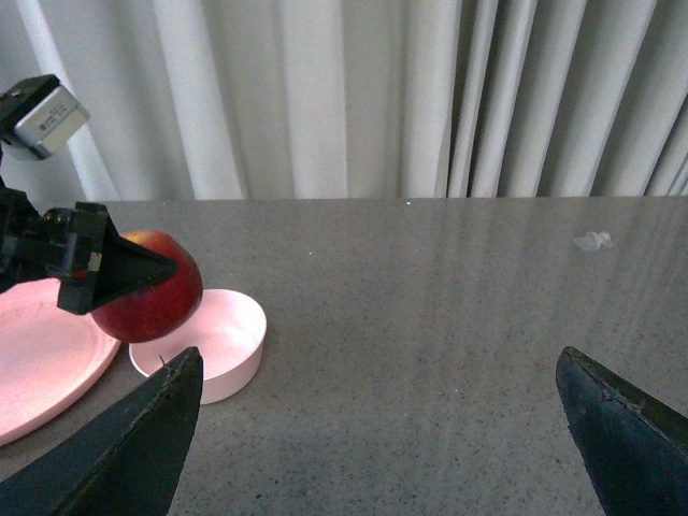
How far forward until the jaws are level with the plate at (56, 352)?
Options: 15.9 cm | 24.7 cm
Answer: 24.7 cm
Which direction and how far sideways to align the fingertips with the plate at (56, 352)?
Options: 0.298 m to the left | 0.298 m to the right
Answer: 0.298 m to the left
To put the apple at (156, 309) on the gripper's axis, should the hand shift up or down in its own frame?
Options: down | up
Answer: down
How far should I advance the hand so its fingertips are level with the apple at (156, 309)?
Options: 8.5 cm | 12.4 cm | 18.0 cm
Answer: 18.0 cm
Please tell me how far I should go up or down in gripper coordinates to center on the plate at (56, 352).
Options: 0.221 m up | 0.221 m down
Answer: 0.221 m down
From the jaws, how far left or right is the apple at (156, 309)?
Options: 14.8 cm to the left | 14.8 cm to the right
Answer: 14.8 cm to the left
